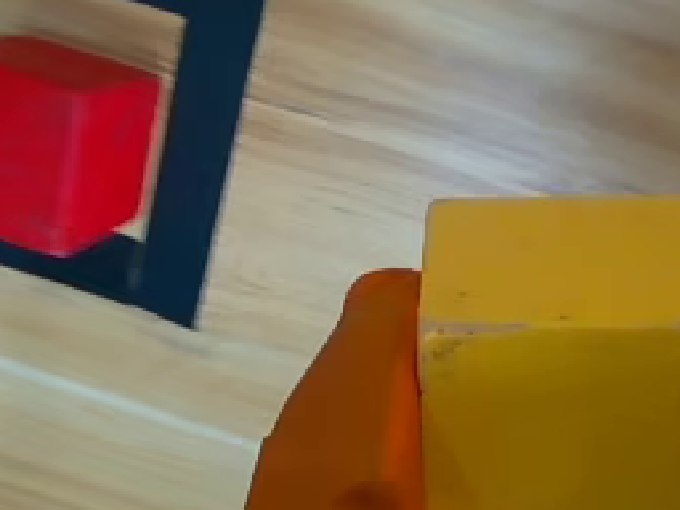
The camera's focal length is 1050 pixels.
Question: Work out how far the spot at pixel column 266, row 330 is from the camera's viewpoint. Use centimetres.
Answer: 29.4 centimetres from the camera.

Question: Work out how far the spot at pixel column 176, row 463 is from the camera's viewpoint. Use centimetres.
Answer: 31.4 centimetres from the camera.

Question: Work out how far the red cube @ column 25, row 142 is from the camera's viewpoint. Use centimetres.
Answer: 25.3 centimetres from the camera.

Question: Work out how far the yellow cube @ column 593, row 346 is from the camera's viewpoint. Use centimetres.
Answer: 11.8 centimetres from the camera.

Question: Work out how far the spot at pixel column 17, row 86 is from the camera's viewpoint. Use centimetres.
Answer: 25.0 centimetres from the camera.

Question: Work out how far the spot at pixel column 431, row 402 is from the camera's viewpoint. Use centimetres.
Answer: 12.5 centimetres from the camera.

